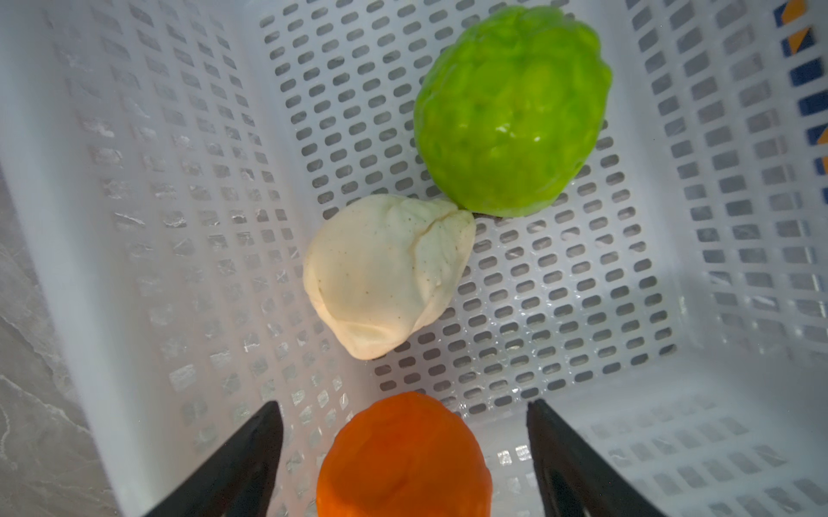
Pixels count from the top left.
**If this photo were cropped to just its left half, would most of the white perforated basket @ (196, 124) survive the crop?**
Yes.

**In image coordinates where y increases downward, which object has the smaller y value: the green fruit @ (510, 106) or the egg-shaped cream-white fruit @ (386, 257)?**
The green fruit.

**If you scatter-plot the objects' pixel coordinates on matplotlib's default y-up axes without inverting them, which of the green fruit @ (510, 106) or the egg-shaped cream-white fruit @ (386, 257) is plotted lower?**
The green fruit.

